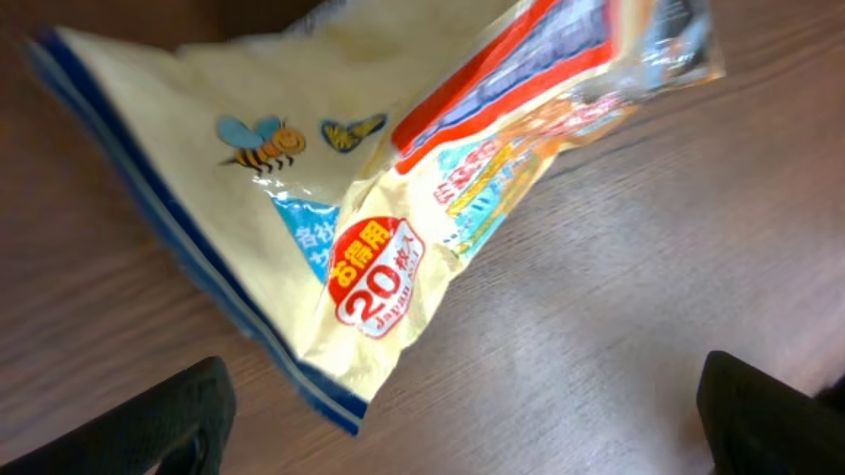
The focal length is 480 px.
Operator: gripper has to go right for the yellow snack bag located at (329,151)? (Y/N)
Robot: N
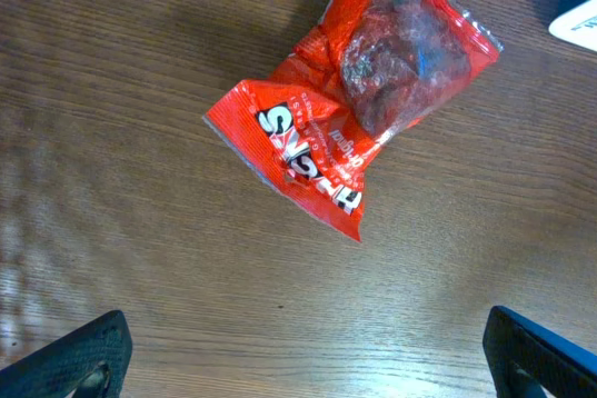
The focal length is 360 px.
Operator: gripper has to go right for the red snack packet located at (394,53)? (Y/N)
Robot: Y
